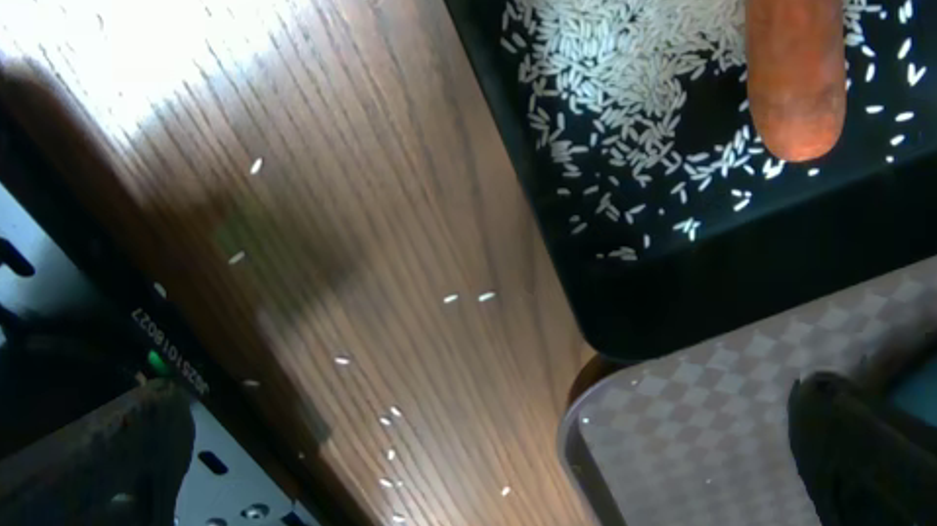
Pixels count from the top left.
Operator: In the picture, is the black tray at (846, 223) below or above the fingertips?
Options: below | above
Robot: above
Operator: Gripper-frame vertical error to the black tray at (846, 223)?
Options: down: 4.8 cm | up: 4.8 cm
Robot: down: 4.8 cm
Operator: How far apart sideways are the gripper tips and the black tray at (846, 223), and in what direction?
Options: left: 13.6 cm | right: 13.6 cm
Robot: right: 13.6 cm
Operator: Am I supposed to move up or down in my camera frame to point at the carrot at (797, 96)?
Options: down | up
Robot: up
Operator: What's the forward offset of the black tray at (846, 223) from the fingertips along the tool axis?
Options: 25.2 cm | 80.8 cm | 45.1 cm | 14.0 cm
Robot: 14.0 cm
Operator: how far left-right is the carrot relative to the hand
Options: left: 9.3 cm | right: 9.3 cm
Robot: right: 9.3 cm
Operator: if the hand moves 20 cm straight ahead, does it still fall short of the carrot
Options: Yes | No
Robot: No
